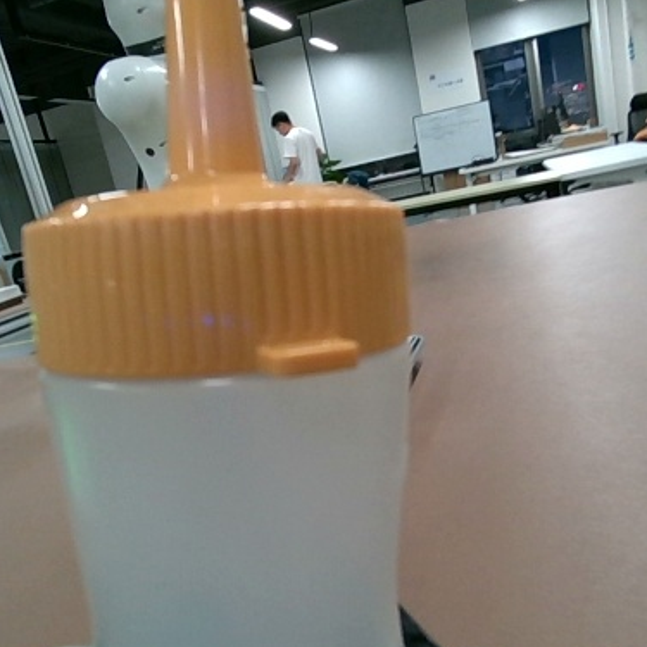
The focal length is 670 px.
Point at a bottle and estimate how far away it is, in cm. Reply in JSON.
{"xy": [223, 320], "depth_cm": 7.0}
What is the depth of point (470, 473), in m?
0.350
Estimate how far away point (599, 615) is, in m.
0.229
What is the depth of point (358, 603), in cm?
8.1
